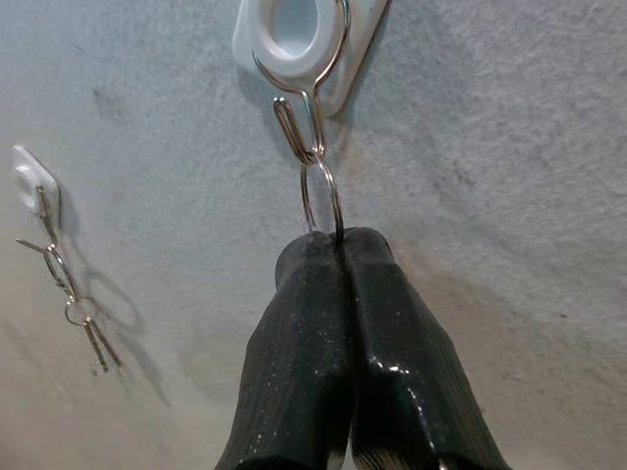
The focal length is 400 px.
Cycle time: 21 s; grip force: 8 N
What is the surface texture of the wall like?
rough and slightly bumpy
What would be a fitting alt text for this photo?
A dark gripper reaches up to a metal ring hanging from a hook on a pale wall.
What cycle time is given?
The cycle time is 21 s.
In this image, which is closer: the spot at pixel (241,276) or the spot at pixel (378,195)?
spot at pixel (378,195)
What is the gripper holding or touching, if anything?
a metal ring
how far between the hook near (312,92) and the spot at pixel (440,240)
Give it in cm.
5.5
